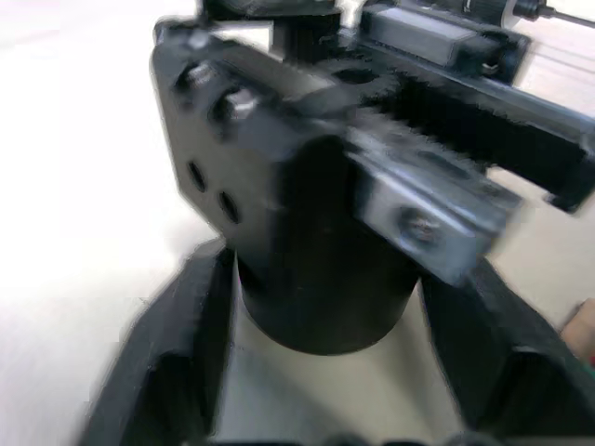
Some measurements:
[request] Can you estimate how far the spot at pixel (444, 337) is from the spot at pixel (388, 24)? In centimetres, please.
[reply] 6
[request] Can you estimate how far the spot at pixel (376, 272) is from the spot at pixel (506, 419)? In centimetres, please.
[reply] 3
[request] Can you estimate how far the spot at pixel (338, 293) is from the spot at pixel (83, 301)? In centimetres, please.
[reply] 7
[request] What distance separates the spot at pixel (506, 419) from the camera? In centimetres, please.
[reply] 6
[request] What distance is the spot at pixel (280, 305) from the camera at? In centimetres, please.
[reply] 8
